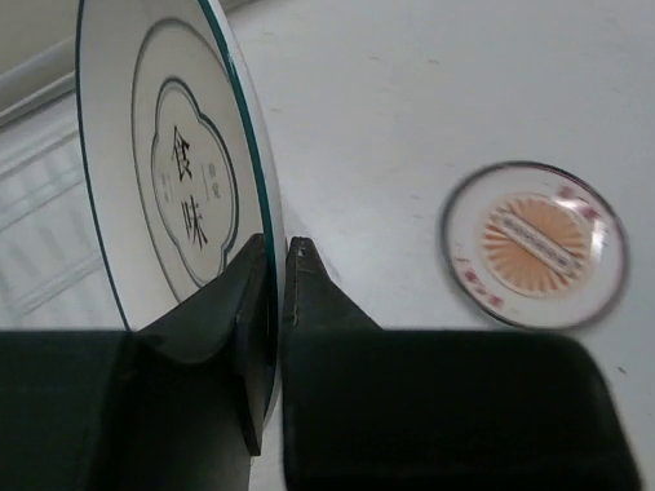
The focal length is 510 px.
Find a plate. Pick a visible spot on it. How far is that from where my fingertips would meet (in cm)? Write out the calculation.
Where the fingertips would meet: at (282, 248), depth ≈ 14.9 cm
Plate: at (532, 243), depth ≈ 51.8 cm
Ahead = object depth − fingertip depth = 51.8 − 14.9 = 36.9 cm
Right of the fingertips ≈ 24.4 cm
Down from the fingertips ≈ 3.7 cm
Distance = √(ahead² + right² + down²) = √(36.9² + 24.4² + 3.7²) = 44.4 cm
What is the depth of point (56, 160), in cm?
61.5
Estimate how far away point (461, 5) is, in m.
0.662
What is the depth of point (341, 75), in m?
0.631
